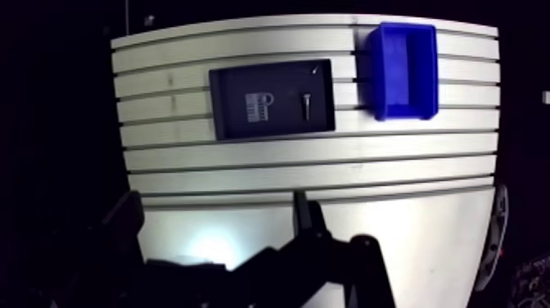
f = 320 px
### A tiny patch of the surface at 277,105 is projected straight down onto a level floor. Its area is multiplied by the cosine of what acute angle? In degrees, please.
2°

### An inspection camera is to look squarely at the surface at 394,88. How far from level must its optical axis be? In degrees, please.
89°

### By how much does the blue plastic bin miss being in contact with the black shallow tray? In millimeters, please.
69 mm

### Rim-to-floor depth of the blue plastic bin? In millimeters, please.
71 mm

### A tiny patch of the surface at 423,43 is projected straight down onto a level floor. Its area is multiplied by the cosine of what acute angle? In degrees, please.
84°

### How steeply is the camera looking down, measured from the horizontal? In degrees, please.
78°

